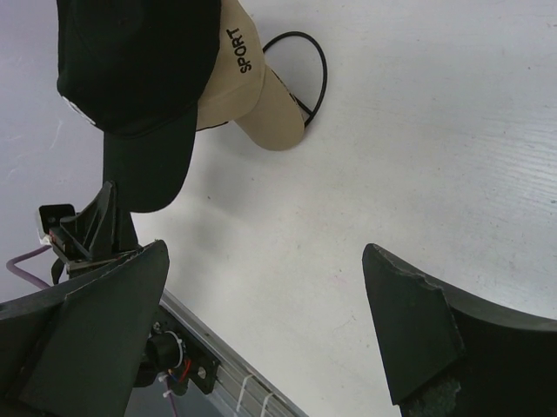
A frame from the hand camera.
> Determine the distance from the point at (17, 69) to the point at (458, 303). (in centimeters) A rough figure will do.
74
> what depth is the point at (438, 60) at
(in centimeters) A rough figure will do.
34
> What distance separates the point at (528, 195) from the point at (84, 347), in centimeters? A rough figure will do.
34
